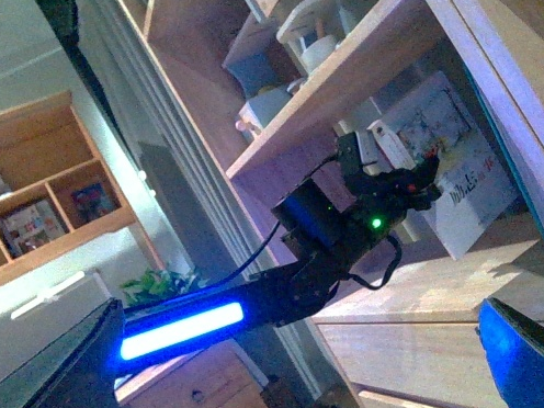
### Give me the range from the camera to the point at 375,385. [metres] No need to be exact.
Approximately 0.80 metres

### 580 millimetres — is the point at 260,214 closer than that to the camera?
No

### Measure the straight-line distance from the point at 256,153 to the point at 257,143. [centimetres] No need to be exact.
Approximately 3 centimetres

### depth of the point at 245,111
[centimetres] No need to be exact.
Approximately 87 centimetres

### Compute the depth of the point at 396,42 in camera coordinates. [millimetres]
Approximately 552 millimetres

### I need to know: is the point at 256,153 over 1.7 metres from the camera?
No

